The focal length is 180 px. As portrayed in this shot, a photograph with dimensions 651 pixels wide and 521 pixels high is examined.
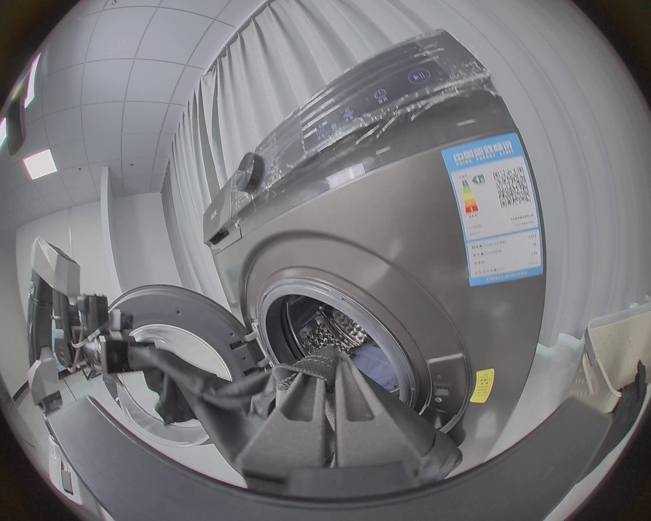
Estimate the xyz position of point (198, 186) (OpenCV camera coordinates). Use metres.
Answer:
(-1.250, -0.712, 1.413)

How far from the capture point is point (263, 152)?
0.22 m

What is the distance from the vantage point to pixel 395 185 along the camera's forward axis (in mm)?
137

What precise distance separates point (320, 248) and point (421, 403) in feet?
0.81

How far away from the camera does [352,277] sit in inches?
7.86

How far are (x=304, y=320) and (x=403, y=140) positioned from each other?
0.58 meters

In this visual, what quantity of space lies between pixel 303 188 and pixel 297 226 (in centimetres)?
4.7

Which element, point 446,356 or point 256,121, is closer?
point 446,356

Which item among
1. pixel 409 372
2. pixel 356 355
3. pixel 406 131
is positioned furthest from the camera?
pixel 356 355

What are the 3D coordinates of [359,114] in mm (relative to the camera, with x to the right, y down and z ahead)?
(29, -129, 127)

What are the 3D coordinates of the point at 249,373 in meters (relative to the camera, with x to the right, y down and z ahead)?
(-0.185, 0.275, 0.359)

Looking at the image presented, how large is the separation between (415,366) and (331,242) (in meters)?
0.18

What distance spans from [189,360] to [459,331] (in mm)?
490

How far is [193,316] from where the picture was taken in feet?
1.04

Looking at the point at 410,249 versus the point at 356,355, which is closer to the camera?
the point at 410,249

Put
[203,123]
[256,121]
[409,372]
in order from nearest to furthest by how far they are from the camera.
[409,372] < [256,121] < [203,123]

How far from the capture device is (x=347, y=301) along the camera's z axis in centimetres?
20.6

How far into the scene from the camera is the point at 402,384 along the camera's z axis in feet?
0.61

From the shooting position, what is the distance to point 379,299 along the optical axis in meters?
0.19

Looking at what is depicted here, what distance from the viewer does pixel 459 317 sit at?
0.13m

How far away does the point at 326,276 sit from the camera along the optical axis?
0.23 m

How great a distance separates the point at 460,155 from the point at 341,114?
112 mm

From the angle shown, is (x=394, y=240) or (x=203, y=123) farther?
(x=203, y=123)
